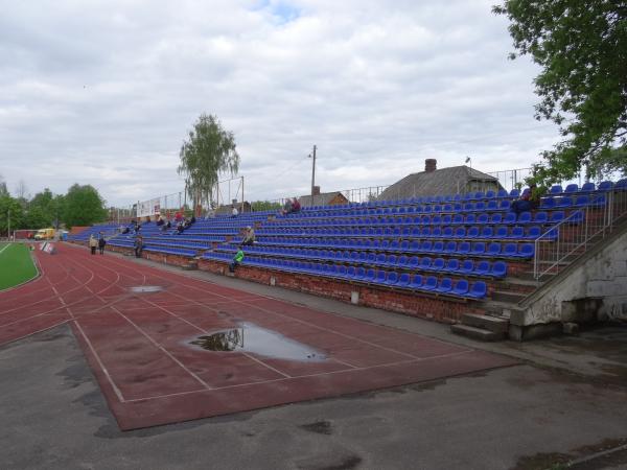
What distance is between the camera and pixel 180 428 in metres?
4.98

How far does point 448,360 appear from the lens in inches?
304

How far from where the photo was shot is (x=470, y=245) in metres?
12.4

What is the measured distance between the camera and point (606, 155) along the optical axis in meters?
8.05

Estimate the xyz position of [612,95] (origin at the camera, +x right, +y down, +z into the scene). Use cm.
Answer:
(493, -230, 757)

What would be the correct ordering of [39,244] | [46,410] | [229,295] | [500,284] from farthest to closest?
[39,244] > [229,295] > [500,284] > [46,410]

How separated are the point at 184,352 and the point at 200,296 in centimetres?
737

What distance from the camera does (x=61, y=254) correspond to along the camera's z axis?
37750 millimetres

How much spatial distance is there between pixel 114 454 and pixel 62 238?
74.9 meters

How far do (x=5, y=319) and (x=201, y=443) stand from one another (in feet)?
30.8

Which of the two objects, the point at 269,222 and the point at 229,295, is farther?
the point at 269,222

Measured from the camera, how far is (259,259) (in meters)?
20.5

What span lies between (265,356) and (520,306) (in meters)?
5.08

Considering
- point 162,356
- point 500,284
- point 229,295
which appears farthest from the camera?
point 229,295

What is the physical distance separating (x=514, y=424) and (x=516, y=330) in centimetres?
424

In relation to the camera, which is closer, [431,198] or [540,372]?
[540,372]

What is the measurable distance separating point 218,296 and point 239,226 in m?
13.6

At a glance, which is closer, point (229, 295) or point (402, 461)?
point (402, 461)

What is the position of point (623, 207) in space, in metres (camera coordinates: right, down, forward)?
(7.20, -0.64, 10.66)

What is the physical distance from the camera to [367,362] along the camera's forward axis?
762cm

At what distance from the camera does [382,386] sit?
252 inches

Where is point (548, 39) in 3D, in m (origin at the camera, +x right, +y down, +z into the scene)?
(4.54, -3.79, 8.88)

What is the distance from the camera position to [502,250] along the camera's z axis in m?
11.5
